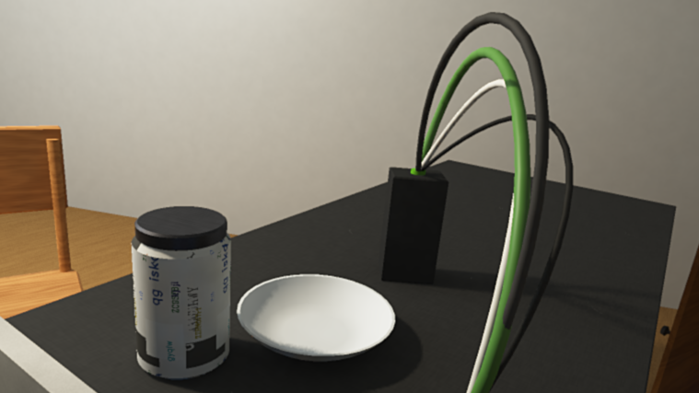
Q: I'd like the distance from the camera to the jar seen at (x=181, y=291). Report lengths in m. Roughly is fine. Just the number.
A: 0.44
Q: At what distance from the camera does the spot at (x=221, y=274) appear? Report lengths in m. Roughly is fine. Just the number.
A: 0.46
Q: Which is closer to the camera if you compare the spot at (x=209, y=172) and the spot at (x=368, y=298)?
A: spot at (x=368, y=298)
